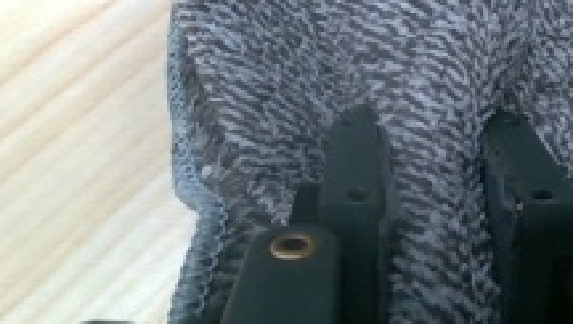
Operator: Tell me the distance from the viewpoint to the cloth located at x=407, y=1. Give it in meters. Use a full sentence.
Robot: The range from the camera to the cloth located at x=407, y=1 is 0.084 meters.
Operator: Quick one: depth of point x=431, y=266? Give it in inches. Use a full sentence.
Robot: Relative to the camera, point x=431, y=266 sits at a depth of 3.0 inches.
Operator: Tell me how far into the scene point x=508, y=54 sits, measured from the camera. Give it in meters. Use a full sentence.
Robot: The camera sees point x=508, y=54 at a depth of 0.085 meters.
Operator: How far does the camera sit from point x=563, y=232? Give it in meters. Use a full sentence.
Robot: The camera is separated from point x=563, y=232 by 0.068 meters.
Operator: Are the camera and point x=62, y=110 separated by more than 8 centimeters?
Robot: Yes.
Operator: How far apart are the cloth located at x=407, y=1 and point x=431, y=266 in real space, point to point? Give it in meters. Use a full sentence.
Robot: The distance of the cloth located at x=407, y=1 from point x=431, y=266 is about 0.039 meters.
